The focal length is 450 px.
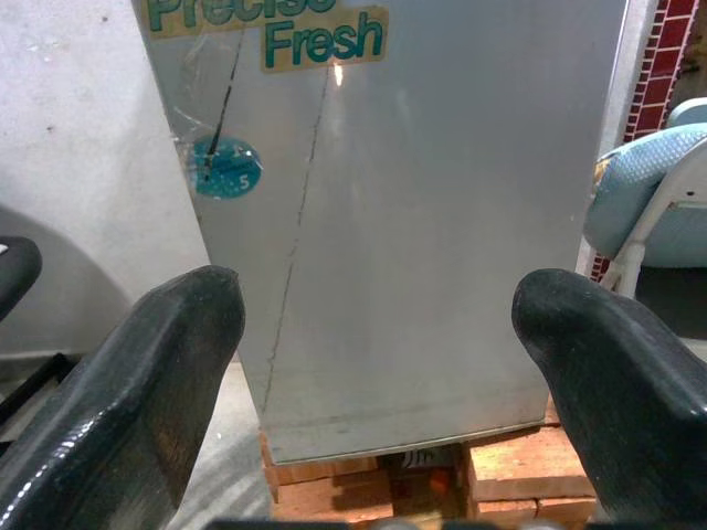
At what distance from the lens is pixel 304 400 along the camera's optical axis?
62.9cm

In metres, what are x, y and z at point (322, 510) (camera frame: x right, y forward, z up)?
(-0.054, 0.785, -0.432)

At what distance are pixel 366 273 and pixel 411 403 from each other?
0.24 metres

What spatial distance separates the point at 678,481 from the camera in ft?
0.20

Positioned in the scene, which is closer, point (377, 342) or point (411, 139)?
point (411, 139)

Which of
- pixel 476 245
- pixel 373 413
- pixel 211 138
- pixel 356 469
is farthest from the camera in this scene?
pixel 356 469

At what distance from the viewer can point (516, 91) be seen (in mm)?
445

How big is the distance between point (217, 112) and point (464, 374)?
0.47 meters

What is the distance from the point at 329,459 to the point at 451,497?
0.28m

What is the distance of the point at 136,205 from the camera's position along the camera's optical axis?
971 millimetres

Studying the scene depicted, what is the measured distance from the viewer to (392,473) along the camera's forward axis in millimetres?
870

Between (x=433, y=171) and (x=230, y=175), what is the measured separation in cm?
21.1

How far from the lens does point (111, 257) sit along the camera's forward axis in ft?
3.38

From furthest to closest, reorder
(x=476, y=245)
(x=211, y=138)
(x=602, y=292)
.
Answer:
(x=476, y=245)
(x=211, y=138)
(x=602, y=292)

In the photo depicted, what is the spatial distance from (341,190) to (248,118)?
11.7 cm

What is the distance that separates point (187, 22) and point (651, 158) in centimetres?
56.6

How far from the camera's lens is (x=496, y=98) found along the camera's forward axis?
0.45 metres

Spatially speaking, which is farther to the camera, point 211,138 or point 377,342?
point 377,342

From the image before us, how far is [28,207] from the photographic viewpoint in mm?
958

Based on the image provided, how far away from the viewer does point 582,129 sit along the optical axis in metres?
0.48

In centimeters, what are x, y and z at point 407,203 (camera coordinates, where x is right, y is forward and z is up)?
(5.9, 49.1, 6.6)

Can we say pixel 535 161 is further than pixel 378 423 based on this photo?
No

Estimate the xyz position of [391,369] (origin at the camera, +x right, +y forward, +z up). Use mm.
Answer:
(52, 613, -143)
